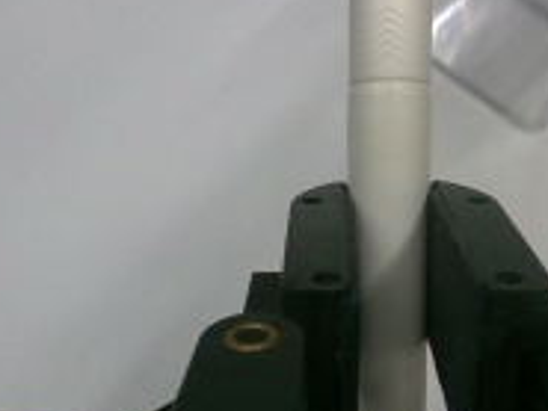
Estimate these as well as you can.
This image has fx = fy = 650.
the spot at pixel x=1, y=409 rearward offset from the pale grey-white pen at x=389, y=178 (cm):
11
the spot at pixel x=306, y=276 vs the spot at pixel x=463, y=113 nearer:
spot at pixel x=306, y=276
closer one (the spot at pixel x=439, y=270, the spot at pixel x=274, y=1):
spot at pixel x=439, y=270
